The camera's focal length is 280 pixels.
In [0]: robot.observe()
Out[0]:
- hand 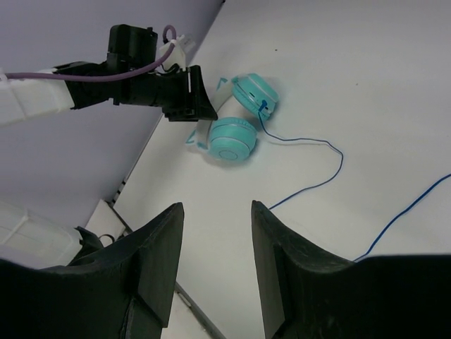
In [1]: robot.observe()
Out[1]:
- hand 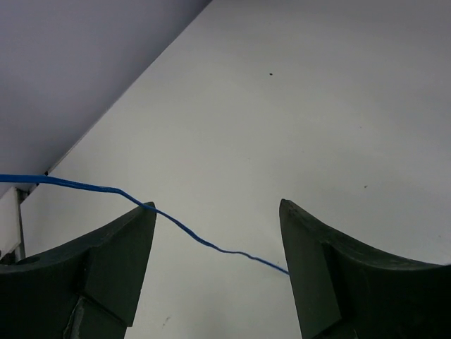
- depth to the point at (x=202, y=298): 280 millimetres.
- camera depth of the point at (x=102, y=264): 86 millimetres.
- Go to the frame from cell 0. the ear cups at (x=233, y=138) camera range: 448 millimetres.
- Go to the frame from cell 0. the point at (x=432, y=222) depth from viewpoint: 297 millimetres.
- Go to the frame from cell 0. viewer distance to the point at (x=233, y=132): 449 millimetres.
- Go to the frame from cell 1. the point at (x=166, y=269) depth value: 318 millimetres.
